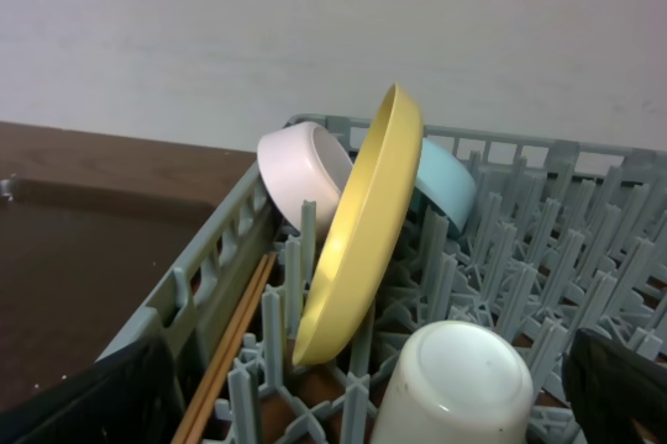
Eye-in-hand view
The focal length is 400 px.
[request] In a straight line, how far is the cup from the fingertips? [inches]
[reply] 3.3 in
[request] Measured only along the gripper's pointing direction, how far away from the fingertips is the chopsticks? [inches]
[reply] 5.6 in
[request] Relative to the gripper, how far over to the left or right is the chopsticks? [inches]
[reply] left: 3.6 in
